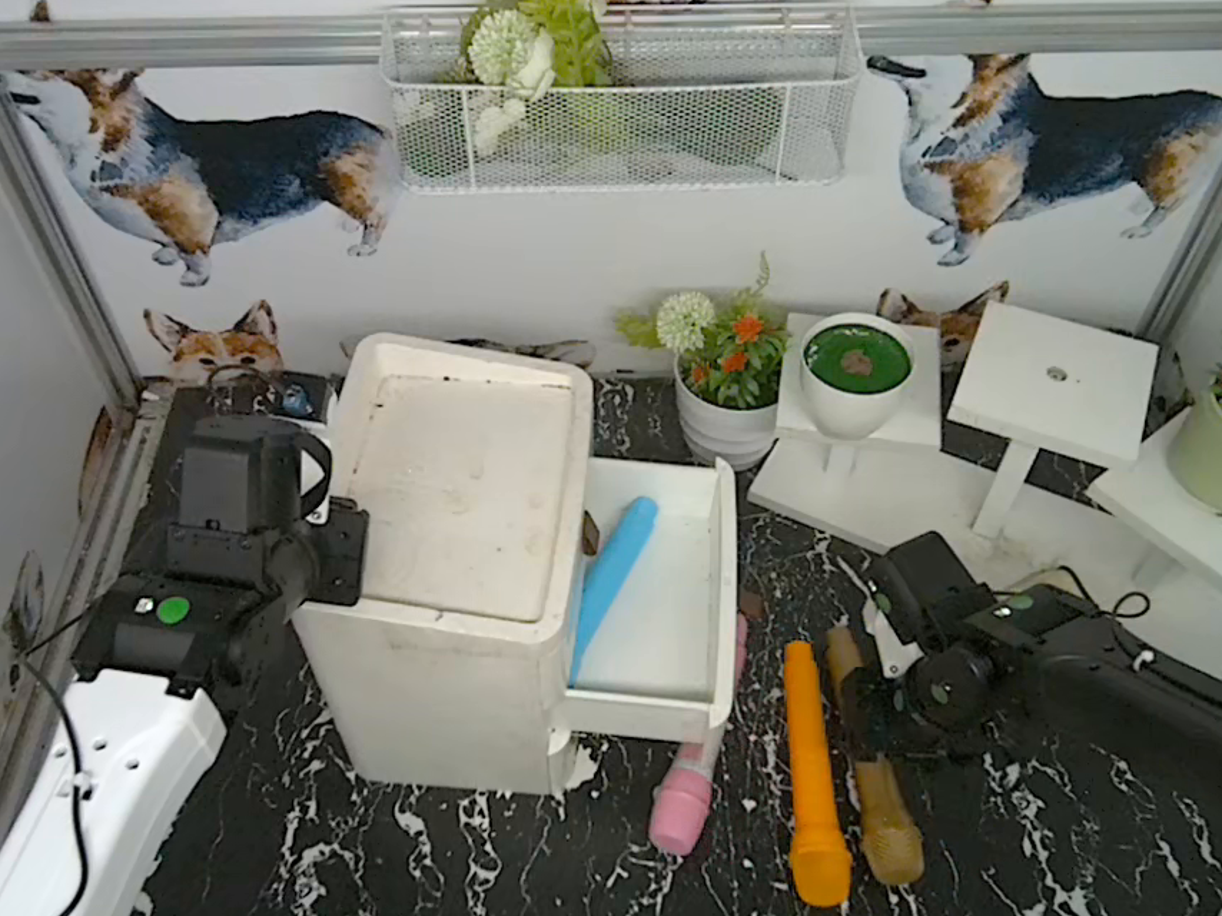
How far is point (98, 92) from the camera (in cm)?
99.3
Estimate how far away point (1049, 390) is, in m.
0.916
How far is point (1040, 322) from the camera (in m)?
0.968
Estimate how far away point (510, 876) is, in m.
0.877
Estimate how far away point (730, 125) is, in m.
0.883
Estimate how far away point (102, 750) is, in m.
0.475
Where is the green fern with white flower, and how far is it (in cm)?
(512, 62), 83.5 cm
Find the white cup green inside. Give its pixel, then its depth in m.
(854, 369), 0.925 m
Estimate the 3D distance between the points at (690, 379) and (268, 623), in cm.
61.8
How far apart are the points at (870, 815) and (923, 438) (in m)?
0.337
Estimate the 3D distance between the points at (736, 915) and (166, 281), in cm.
85.9
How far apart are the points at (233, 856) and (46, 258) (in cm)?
62.6
